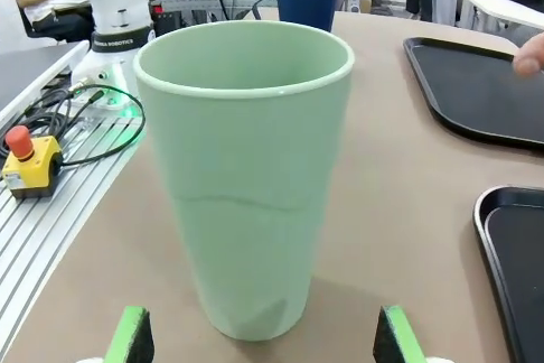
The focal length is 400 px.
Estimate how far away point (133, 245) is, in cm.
29.7
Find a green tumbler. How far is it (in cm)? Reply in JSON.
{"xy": [245, 99], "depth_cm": 11.9}
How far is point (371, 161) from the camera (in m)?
0.378
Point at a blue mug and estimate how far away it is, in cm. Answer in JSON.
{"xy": [308, 5], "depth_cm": 44.9}
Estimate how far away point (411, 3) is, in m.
3.758
